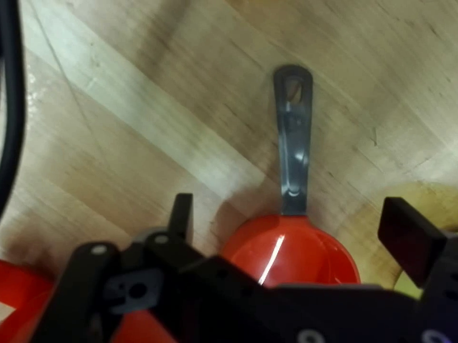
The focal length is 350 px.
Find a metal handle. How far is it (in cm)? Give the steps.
Position in the image: (291, 76)
Edges: (293, 65), (293, 215)
Apparent size = 215 − 65 = 150 px
Physical size ≈ 7.6 cm
Distance = focal length × physical size / apparent size = 350 × 7.6 / 150 = 17.7 cm
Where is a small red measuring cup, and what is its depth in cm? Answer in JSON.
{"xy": [287, 253], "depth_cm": 20.6}
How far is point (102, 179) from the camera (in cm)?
19.3
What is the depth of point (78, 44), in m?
0.17
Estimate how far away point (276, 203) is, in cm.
20.5
